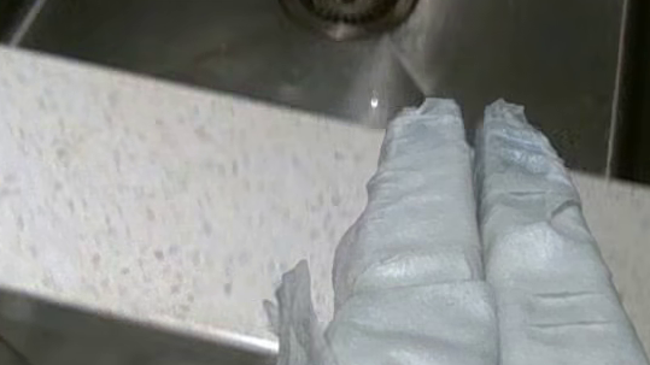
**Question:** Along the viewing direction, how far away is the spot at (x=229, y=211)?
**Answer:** Approximately 29 cm.

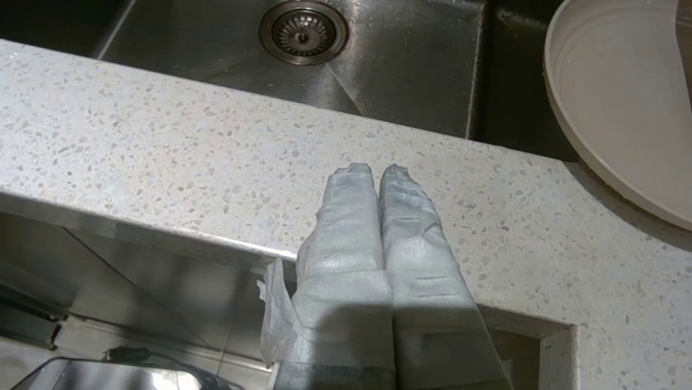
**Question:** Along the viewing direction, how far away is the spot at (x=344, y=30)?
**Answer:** Approximately 61 cm.

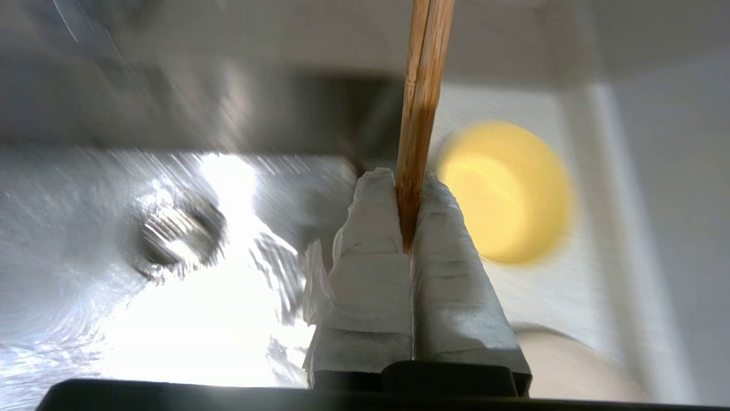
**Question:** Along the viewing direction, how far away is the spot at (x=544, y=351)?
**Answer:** Approximately 31 cm.

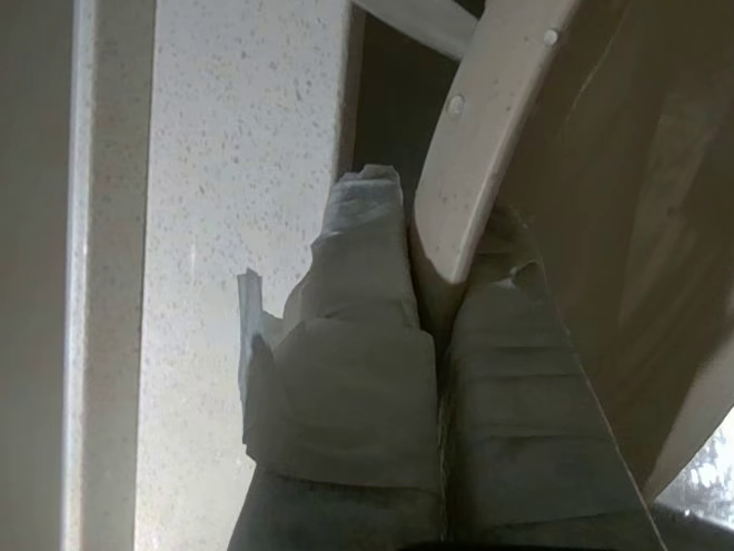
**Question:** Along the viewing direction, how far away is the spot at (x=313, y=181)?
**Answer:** Approximately 33 cm.

